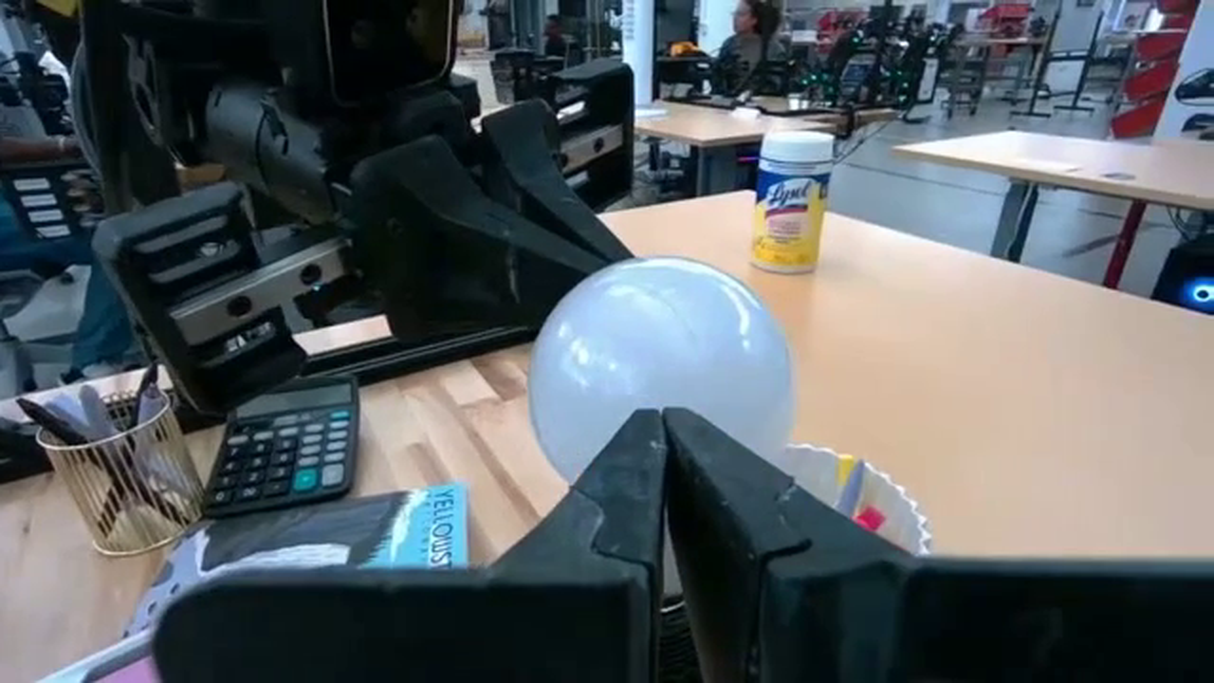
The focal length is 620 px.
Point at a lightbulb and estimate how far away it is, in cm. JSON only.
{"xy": [659, 334], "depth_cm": 13.1}
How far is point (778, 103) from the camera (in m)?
3.184
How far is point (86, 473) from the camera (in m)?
0.434
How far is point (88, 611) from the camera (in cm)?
41.2
